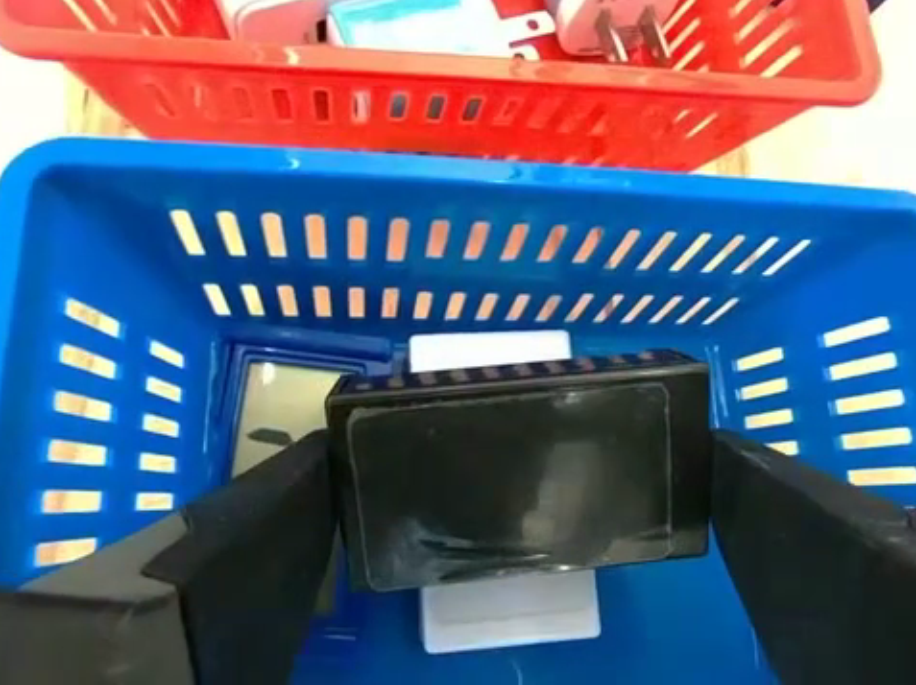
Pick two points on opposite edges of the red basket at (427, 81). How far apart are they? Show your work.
Actual size ≈ 14.1 cm
Edge pixels: (87, 82), (876, 82)
Apparent size = 876 - 87 = 789 px
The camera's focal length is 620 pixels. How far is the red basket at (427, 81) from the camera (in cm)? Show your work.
Depth = focal length · actual size / apparent size = 620 · 14.1 / 789 = 11.1 cm
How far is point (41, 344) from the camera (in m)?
0.085
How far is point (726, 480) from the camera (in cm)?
9.7
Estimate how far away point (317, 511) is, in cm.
9.2
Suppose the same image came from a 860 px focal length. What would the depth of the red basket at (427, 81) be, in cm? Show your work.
Depth = focal length · actual size / apparent size = 860 · 14.1 / 789 = 15.4 cm
